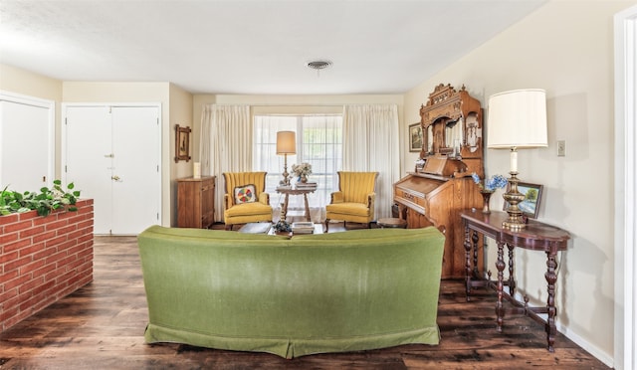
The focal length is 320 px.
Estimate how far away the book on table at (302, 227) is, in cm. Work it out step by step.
Edge pixels: (290, 227), (314, 227)
Real size ≈ 24.9 cm
Apparent size = 314 - 290 = 24 px
Distance = focal length × real size / apparent size = 320 × 24.9 / 24 = 332.0 cm
